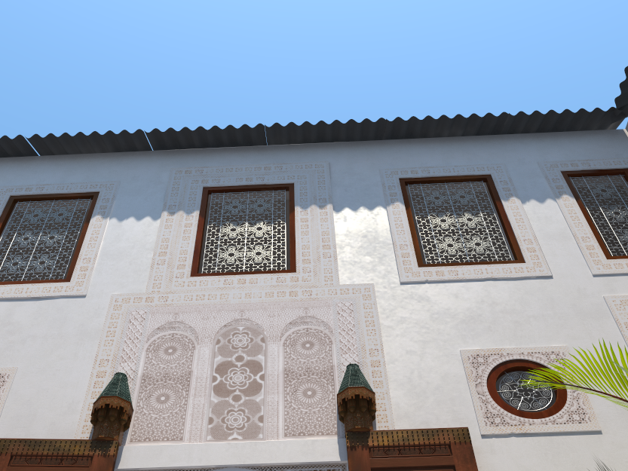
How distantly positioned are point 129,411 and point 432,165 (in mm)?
2857

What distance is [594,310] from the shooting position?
3.71 m

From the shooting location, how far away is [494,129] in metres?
5.35

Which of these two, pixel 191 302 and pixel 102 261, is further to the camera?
pixel 102 261

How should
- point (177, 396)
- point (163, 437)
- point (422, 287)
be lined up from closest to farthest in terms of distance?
point (163, 437)
point (177, 396)
point (422, 287)

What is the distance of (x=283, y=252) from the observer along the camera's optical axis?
19.2ft

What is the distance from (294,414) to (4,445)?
4.51 ft

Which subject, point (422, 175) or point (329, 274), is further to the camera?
point (422, 175)

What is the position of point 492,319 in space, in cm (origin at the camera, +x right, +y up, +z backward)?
(99, -46, -368)

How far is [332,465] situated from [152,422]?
921 millimetres

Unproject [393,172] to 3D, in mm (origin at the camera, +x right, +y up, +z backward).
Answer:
(568, 435, -4862)

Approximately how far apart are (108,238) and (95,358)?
1081 mm

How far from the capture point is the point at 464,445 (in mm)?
2936

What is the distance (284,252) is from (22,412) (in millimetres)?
3004

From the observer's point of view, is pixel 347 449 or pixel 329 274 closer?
pixel 347 449

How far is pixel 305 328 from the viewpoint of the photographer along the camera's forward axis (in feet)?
11.9

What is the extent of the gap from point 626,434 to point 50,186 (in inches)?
159

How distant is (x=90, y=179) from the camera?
492cm

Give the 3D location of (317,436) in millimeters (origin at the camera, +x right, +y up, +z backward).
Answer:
(17, -957, -3061)

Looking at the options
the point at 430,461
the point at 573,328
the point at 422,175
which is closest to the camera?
the point at 430,461

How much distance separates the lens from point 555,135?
522 centimetres

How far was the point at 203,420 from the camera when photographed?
3.15 m

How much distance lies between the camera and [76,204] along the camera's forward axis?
15.4 feet
